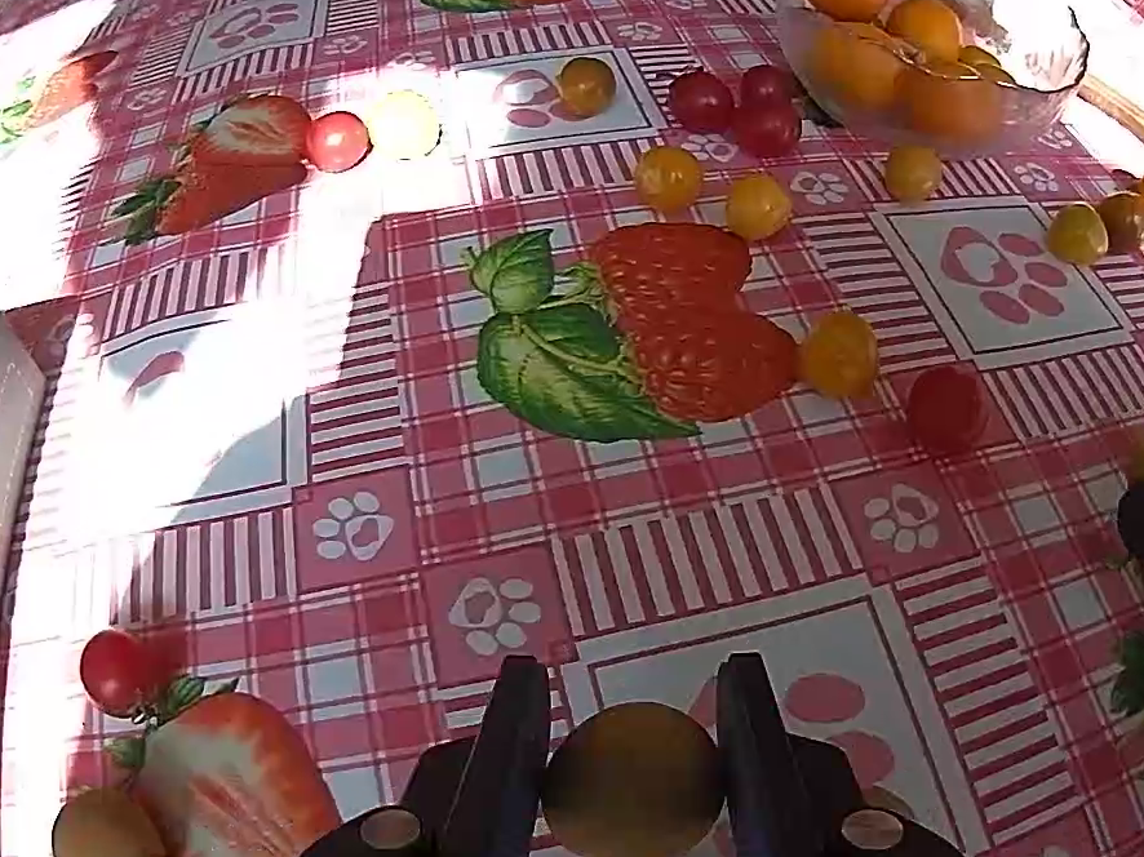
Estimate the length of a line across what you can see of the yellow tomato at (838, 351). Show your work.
Real size ≈ 2.2 cm
Endpoints: (838, 310), (838, 398)
Size in pixels = 398 − 310 = 88 px
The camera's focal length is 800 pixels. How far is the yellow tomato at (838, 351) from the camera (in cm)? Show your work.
Depth = focal length × real size ÷ size in pixels = 800 × 2.2 ÷ 88 = 20.0 cm
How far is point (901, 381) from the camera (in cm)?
20.7
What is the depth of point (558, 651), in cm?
16.5
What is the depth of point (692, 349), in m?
0.210
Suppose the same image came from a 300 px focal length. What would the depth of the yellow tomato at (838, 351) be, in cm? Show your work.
Depth = focal length × real size ÷ size in pixels = 300 × 2.2 ÷ 88 = 7.5 cm
